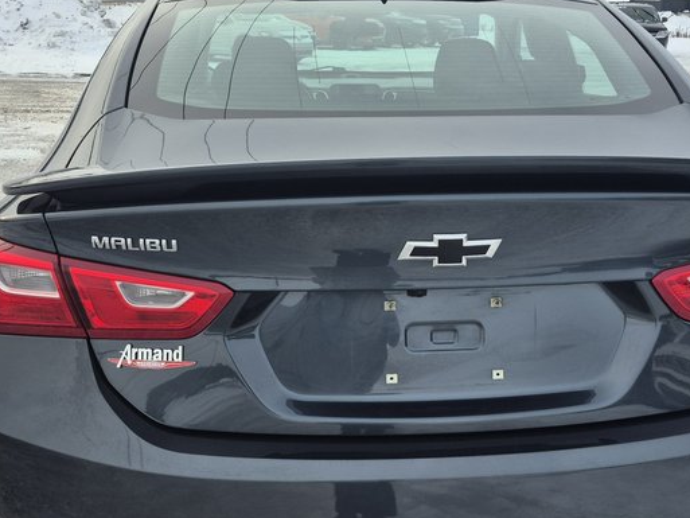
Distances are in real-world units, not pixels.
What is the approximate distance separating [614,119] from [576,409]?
80 cm

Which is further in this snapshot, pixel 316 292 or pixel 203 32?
pixel 203 32

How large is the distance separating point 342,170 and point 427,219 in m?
0.18

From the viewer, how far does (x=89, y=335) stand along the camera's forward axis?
1707 millimetres

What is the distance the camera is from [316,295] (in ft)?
5.43

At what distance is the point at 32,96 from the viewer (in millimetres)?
14265

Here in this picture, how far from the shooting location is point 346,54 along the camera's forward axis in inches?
99.2

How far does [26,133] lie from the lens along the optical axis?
10.4 m

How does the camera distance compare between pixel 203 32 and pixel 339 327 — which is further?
pixel 203 32

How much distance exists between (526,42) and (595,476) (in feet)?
4.65

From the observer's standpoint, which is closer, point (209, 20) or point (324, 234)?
point (324, 234)

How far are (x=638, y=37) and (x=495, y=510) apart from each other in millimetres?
1687

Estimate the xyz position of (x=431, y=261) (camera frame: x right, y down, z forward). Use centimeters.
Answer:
(16, 1, 164)

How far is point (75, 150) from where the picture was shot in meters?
2.09

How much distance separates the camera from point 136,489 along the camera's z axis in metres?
1.69

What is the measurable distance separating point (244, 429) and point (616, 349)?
72cm

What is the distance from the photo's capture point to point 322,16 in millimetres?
2663

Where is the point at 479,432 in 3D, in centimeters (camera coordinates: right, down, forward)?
(25, 33, 168)

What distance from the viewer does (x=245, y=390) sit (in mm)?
1664

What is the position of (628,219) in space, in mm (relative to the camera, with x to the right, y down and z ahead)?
(539, -74, 1671)

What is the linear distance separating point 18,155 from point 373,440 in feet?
26.6
